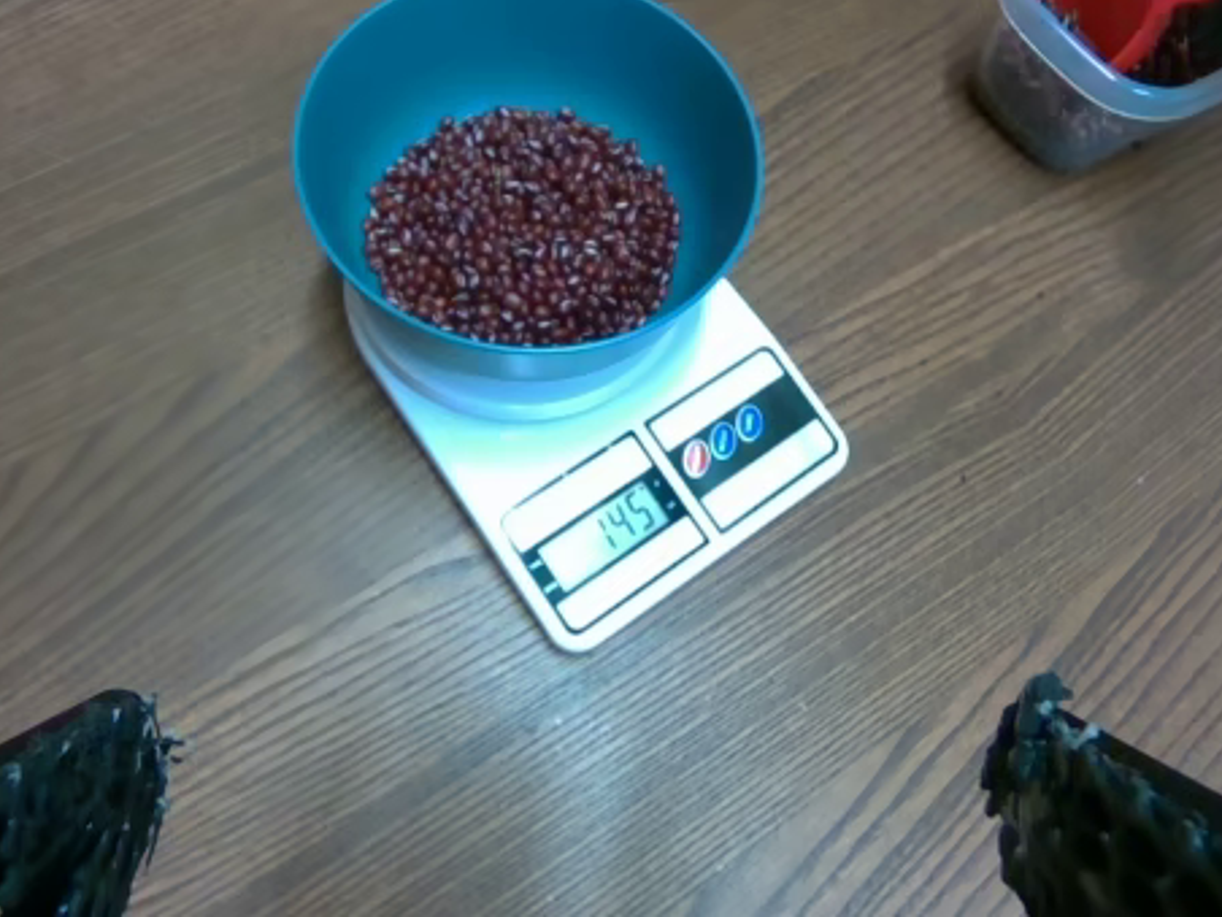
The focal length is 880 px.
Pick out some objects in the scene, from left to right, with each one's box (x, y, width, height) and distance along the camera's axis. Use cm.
- white digital kitchen scale: [346, 281, 500, 371]; 35.2 cm
- red bean: [362, 108, 319, 238]; 35.1 cm

